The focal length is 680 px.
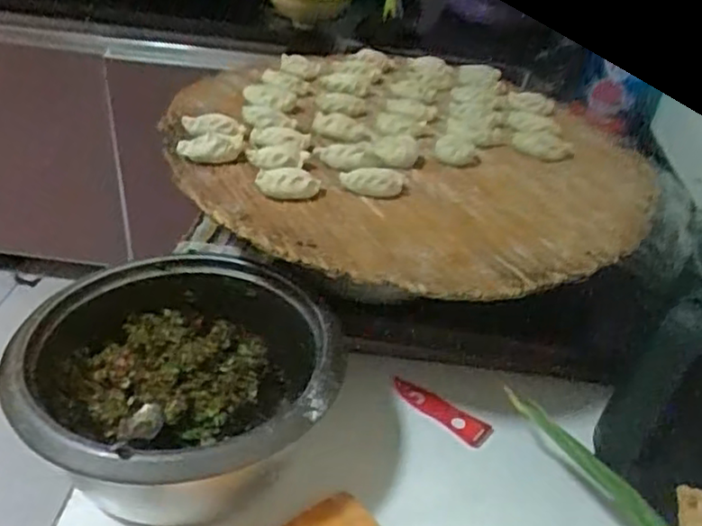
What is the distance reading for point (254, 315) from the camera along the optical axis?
64.5cm

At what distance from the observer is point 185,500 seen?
1.723 feet

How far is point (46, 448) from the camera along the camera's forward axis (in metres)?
0.455

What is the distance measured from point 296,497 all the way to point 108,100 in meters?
1.240

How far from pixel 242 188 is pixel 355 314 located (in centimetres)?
16.3

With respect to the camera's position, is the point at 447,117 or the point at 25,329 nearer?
the point at 25,329

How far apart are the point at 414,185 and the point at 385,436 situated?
22.8cm

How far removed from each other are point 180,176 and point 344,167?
153 mm

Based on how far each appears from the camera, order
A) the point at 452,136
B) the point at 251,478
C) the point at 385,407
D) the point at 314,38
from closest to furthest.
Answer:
the point at 251,478, the point at 385,407, the point at 452,136, the point at 314,38

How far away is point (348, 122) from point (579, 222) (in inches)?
9.42

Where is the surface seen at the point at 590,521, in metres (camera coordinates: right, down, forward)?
(0.196, 0.211, 0.561)

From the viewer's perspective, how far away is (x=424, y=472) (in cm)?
59.9

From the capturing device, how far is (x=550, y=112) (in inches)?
32.09

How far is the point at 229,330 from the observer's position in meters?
0.636

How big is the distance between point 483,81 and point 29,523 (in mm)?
1230

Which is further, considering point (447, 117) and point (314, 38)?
point (314, 38)

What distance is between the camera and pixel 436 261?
54.6 cm

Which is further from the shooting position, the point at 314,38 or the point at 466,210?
the point at 314,38

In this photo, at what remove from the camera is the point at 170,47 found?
1321 millimetres

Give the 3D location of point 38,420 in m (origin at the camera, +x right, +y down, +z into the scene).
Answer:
(-0.211, 0.106, 0.462)

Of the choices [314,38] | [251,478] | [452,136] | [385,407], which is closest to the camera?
[251,478]

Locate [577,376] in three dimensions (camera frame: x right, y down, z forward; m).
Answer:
(0.233, 0.117, 0.705)

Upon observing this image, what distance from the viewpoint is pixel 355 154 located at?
0.635m
